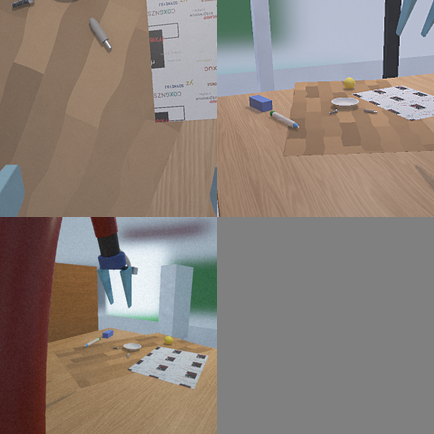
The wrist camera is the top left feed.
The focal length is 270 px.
jaw alignment to the plug @ x=100, y=32 (mm): left 19, then up 9
up/down move to align with the bolt @ x=22, y=2 (tool frame) (mm): up 38
lateral correction for the bolt @ x=22, y=2 (mm): left 112
fingers to the bolt @ x=22, y=2 forward along the approach axis (mm): 264
